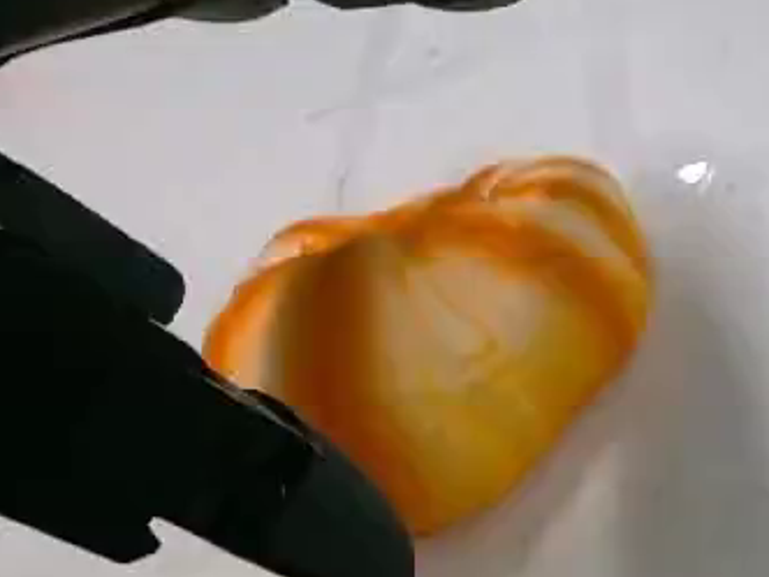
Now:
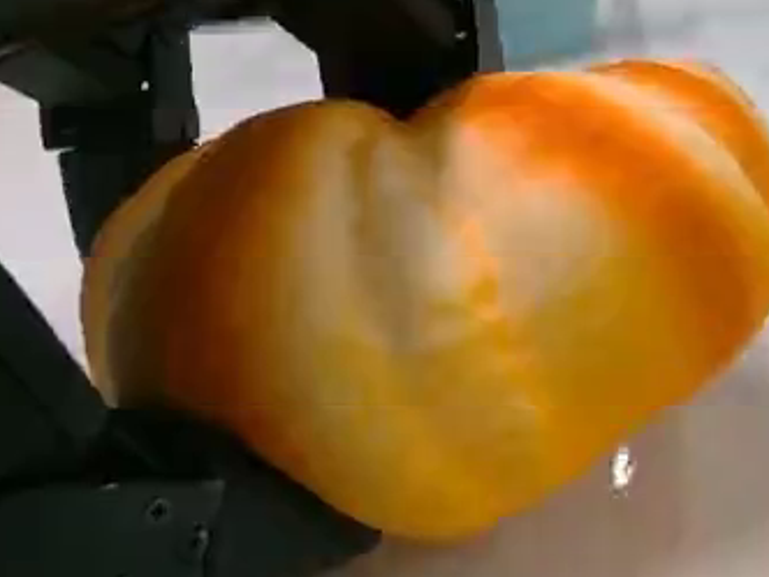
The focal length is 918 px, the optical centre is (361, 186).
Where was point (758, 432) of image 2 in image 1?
[700, 209]
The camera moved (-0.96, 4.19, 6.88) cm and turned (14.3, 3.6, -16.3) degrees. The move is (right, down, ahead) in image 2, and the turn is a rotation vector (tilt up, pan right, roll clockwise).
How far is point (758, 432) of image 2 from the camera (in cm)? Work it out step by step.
In image 1: (700, 209)
Lens distortion: small
With the camera's turn undone = (700, 209) rotated by (-14.3, -3.6, 16.3) degrees = (598, 530)
Shift in x = 598 − 758 = -160 px
Pixels from centre = 598 − 361 = 237 px
Depth = (focal length × move right − pixels from centre × move ahead) / shift = (918 × (-0.96) − 237 × 6.88) / (-160) = (-881.28 − 1630.56) / (-160) = -2511.84 / (-160) = 15.7 cm
